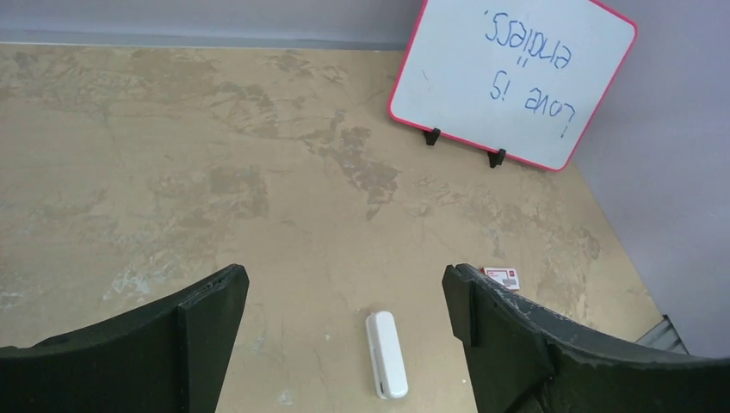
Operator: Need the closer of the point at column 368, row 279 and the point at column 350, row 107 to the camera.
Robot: The point at column 368, row 279.
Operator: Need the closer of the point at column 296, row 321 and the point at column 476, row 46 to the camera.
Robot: The point at column 296, row 321.
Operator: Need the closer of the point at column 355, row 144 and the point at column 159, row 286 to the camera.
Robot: The point at column 159, row 286.
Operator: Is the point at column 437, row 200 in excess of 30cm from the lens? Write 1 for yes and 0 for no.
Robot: 1
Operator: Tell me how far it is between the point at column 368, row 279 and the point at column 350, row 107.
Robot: 30.5cm.
